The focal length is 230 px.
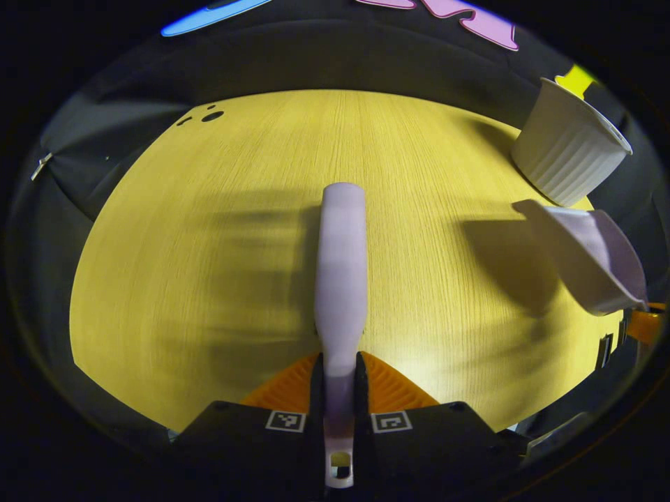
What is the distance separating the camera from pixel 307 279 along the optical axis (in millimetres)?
209

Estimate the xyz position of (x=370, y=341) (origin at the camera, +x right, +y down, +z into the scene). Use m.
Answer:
(0.031, 0.091, 0.181)

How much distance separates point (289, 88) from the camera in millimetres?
429

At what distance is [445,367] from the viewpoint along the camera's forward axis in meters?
0.165

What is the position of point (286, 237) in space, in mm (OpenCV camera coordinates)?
(-51, -16, 231)

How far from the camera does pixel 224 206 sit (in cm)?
25.3

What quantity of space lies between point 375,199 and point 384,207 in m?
0.017

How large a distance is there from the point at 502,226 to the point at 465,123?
0.337 metres

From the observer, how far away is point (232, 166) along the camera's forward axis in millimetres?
288

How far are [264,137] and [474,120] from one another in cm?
50.2

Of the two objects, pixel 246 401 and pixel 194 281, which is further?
pixel 194 281

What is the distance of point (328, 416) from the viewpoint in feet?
0.299

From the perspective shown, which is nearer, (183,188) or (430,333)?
(430,333)

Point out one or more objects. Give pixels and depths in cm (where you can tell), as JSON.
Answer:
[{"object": "white ribbed garbage bin", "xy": [569, 146]}, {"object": "wooden desktop", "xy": [209, 279], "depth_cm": 20.8}, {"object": "small broom", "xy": [341, 265], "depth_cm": 14.0}, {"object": "dustpan", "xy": [593, 255]}]

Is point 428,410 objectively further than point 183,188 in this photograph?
No

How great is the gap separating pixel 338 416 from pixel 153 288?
254 millimetres

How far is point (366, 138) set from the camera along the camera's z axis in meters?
0.313

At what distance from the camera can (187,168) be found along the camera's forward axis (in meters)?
0.296
